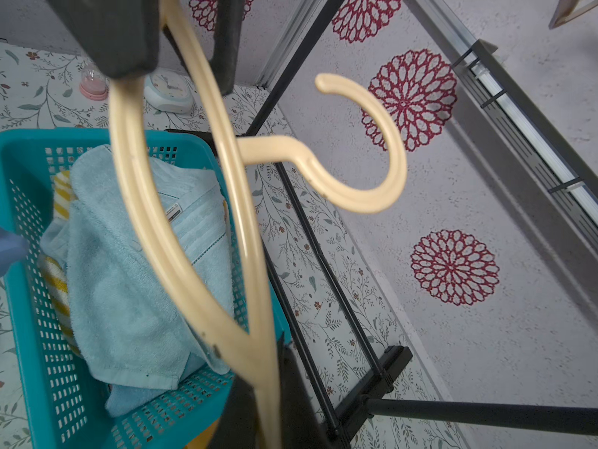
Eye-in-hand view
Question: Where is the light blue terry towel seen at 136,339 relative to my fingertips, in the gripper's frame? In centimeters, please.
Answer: left: 16 / down: 16 / forward: 14

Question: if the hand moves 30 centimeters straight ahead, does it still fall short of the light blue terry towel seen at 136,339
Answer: No.

